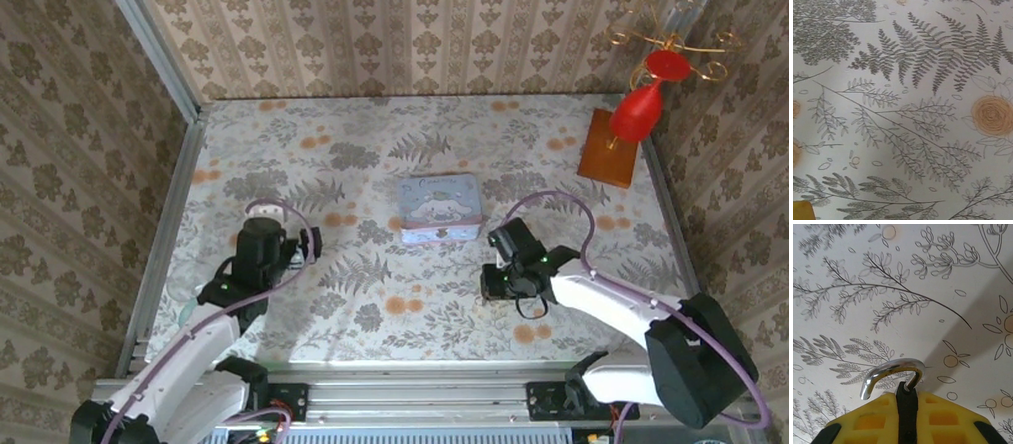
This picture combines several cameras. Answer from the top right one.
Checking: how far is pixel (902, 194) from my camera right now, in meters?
~0.220 meters

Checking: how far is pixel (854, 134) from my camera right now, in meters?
~0.244 meters

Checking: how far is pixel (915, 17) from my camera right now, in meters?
~0.303 meters

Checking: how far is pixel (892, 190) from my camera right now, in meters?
~0.222 meters

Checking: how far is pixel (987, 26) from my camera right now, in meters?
~0.296 meters

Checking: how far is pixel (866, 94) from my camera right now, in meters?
~0.261 meters

